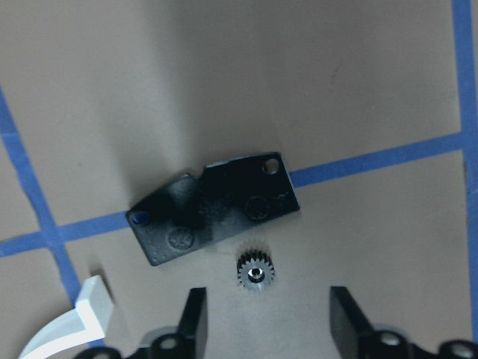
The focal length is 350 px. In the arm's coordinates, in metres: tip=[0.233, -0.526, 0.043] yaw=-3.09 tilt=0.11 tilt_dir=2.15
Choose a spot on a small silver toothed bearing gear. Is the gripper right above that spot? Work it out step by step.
Small silver toothed bearing gear: at (256, 272)
Where the gripper would land: (259, 269)
Gap right in the image ≈ -0.001 m
Gap up in the image ≈ -0.004 m
Image right, in the arm's axes = (cos(yaw), sin(yaw)) = (cos(-3.09), sin(-3.09)) = (-0.999, -0.052)
Image up, in the arm's axes = (-sin(yaw), cos(yaw)) = (0.052, -0.999)
Move = gap right × image right + gap up × image up = -0.001 × (-0.999, -0.052) + (-0.004) × (0.052, -0.999) = (0.001, 0.004) m
Target = tip + move = (0.233, -0.526) + (0.001, 0.004) = (0.234, -0.522) m
Length of the move = √(0.001² + 0.004²) = 0.004 m
Lined up (within 0.02 m)? 0.004 < 0.02, so yes
